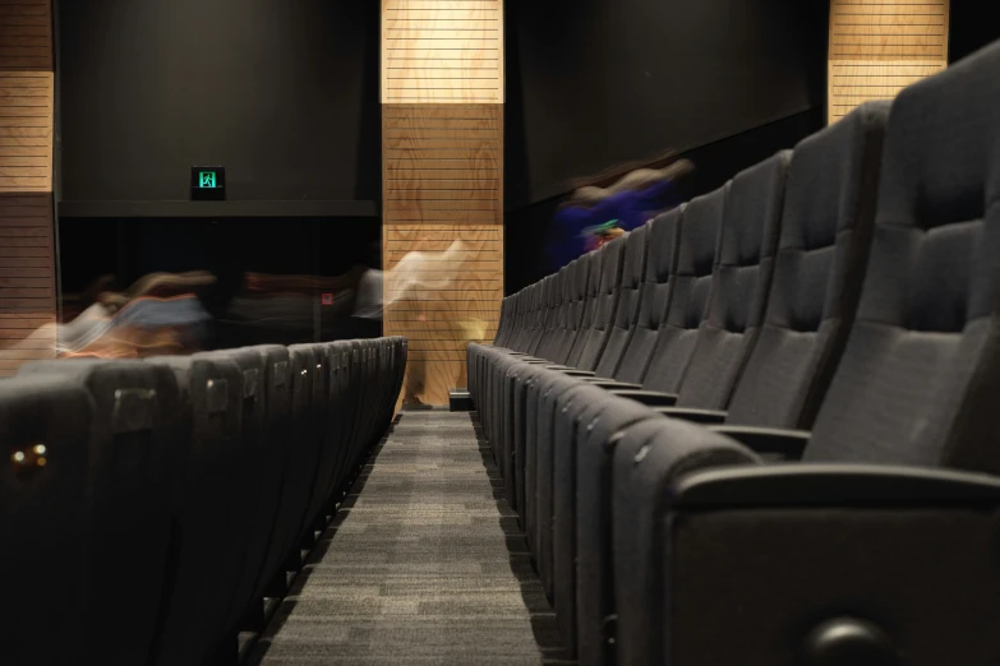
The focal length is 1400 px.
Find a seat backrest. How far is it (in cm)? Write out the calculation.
Pixel: (814, 273)
Edges: (773, 426), (865, 105)
Size in the image = sqrt((865 - 773)^2 + (426 - 105)^2) = 334 px
Physical size: about 64.0 cm
Distance = focal length * physical size / size in the image = 1400 * 64.0 / 334 = 268.3 cm
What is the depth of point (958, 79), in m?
2.466
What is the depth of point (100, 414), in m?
2.341
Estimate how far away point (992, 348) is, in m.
2.395
